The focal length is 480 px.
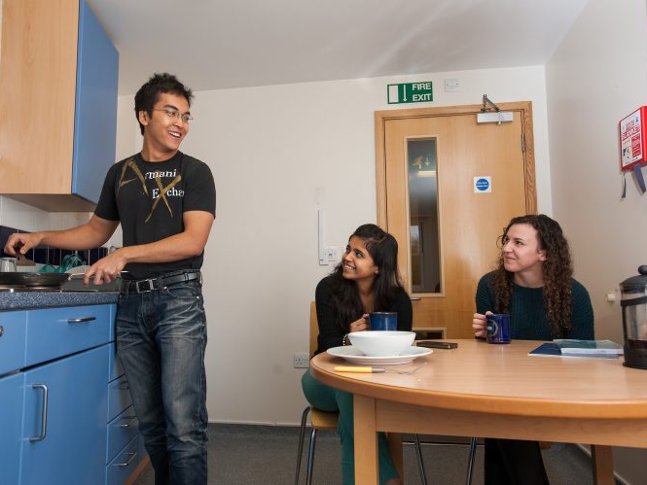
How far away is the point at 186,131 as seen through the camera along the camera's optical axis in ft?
5.90

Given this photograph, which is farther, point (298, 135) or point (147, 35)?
point (298, 135)

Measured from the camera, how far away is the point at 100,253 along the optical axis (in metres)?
2.93

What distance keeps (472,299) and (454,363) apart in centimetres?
204

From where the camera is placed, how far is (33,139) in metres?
2.14

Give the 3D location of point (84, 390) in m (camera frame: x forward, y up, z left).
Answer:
(1.61, -0.51, 0.82)

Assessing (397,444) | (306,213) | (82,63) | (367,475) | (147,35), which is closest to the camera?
(367,475)

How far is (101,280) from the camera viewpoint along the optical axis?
4.60 ft

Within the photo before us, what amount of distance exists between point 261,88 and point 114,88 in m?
1.03

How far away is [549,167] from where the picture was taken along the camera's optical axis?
120 inches

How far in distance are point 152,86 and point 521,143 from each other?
7.56 ft

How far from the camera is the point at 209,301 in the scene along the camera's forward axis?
3.20 meters

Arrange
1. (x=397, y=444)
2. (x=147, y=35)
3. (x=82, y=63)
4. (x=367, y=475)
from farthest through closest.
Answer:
(x=147, y=35)
(x=82, y=63)
(x=397, y=444)
(x=367, y=475)

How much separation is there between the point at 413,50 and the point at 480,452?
236 cm

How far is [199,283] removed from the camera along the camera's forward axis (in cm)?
173

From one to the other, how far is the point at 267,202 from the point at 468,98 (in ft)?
4.89

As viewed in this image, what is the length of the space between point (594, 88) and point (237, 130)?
7.00 feet

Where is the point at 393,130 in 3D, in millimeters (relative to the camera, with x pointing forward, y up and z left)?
(3165, 742, -464)

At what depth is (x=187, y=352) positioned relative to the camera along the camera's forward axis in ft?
5.36

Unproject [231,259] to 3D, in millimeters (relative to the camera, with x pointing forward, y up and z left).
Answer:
(3197, -118, 624)

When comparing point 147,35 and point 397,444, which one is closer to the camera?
point 397,444

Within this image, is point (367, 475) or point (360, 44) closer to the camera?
point (367, 475)

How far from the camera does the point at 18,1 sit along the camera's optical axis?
219 cm
